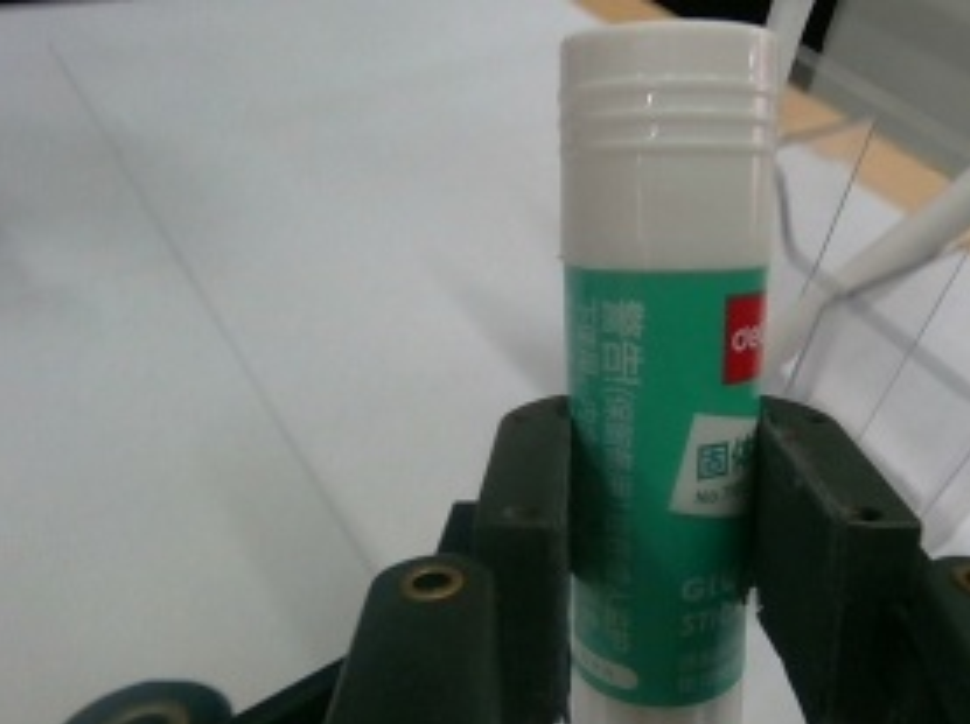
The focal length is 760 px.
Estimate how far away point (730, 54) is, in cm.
7.9
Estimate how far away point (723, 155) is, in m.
0.081
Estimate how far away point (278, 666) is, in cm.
18.3
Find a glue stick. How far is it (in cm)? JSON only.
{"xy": [670, 82], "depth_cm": 7.9}
